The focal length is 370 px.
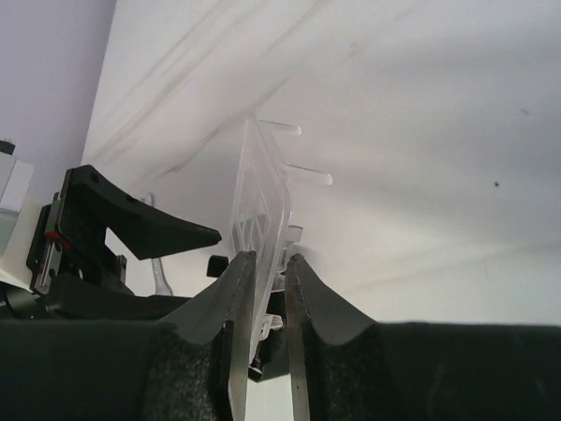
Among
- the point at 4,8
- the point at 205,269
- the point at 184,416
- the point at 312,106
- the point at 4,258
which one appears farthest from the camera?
the point at 4,8

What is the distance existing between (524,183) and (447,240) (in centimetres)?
5.2

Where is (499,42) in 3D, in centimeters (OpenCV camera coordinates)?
(13.2, -10.1, 22.2)

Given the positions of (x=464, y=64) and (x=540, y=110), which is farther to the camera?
(x=464, y=64)

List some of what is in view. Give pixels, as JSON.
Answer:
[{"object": "clear lid", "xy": [265, 189]}]

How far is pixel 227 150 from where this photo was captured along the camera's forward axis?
0.396 m

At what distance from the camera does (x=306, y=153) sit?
31.7cm

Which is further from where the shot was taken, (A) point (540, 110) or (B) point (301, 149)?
(B) point (301, 149)

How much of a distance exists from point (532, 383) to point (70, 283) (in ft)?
0.734

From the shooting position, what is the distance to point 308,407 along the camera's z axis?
0.063 metres

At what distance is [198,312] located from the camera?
0.083m

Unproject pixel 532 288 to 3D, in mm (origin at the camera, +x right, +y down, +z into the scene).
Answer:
(131, 41, 191)

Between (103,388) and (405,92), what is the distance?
10.69 inches

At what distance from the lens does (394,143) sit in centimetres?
26.0

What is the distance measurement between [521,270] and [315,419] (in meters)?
0.179

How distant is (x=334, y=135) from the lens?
0.979 ft

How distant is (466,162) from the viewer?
224mm

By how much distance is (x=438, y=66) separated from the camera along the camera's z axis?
0.809 ft
